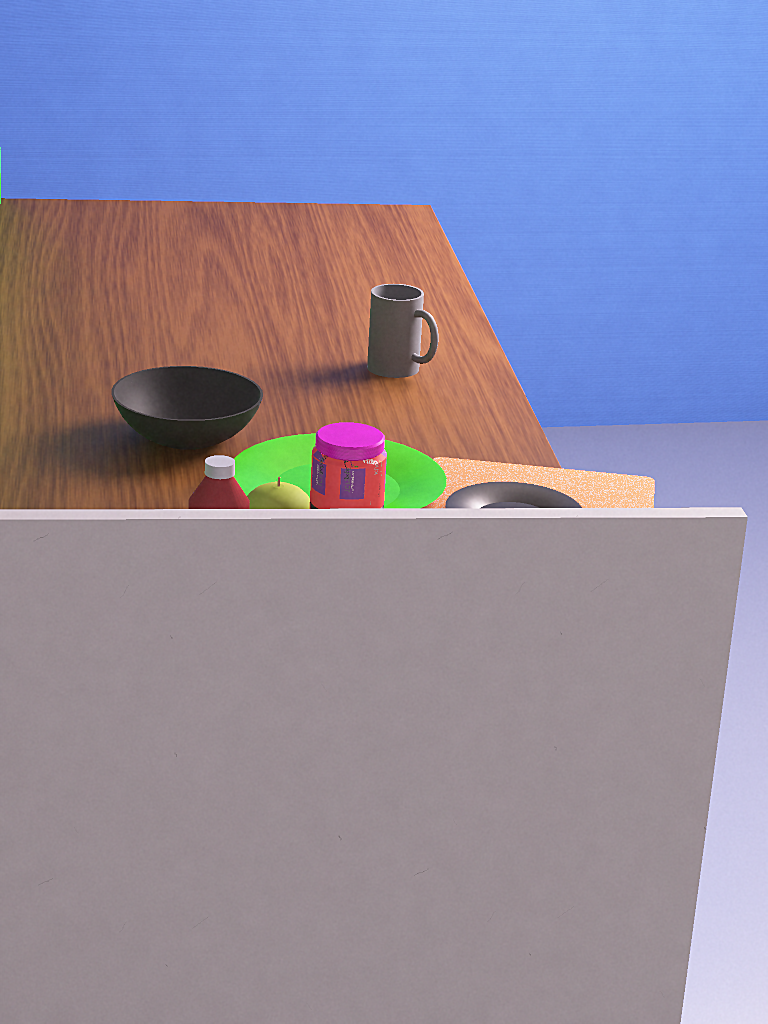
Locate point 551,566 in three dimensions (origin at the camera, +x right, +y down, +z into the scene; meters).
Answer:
(0.144, 0.047, 1.885)

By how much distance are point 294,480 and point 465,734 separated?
0.614 metres

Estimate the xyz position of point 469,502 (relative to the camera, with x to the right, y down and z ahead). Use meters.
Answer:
(0.095, -0.011, 2.440)

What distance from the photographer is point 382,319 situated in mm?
2793

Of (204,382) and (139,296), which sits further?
(139,296)

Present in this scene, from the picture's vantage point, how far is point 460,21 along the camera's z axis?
4.636 m

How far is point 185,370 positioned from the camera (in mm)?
2658

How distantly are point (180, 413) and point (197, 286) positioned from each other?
51.0 centimetres

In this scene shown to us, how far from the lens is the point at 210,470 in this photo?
2164mm

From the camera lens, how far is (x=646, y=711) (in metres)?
1.957

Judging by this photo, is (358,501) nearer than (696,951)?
Yes

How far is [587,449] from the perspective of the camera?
4.965 meters

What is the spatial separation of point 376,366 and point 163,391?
313 mm

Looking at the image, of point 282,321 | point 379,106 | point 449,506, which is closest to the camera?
point 449,506

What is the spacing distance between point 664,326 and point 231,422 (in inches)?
104.61

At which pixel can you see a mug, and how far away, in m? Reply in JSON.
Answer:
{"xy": [398, 331], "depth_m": 2.794}

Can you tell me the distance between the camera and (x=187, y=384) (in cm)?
265.8

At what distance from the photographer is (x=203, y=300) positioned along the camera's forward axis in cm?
305.9
